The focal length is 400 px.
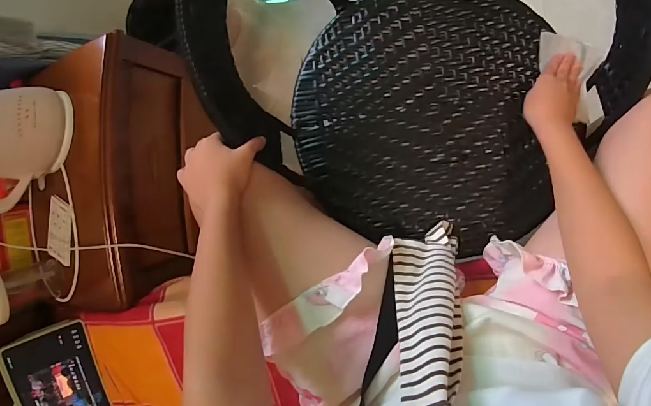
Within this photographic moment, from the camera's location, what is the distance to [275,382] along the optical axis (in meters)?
0.530

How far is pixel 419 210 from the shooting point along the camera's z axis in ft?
1.765

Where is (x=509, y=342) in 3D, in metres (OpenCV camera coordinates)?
(0.168, 0.129, 0.320)

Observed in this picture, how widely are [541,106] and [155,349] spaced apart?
0.664m

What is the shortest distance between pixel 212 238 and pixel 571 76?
19.47 inches

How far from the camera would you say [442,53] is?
527 mm

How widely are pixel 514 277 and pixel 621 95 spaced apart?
273 mm

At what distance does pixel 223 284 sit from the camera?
0.323 m

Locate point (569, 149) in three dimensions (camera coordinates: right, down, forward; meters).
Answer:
(0.257, -0.066, 0.363)

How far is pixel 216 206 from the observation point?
1.322 ft

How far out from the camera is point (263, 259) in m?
0.434

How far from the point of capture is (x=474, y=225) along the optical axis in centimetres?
51.9

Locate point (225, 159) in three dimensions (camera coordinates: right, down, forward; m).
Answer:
(-0.114, -0.050, 0.438)

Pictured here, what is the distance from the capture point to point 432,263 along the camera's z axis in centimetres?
42.8

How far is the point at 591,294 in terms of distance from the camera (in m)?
0.267

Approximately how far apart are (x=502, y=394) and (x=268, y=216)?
319 millimetres
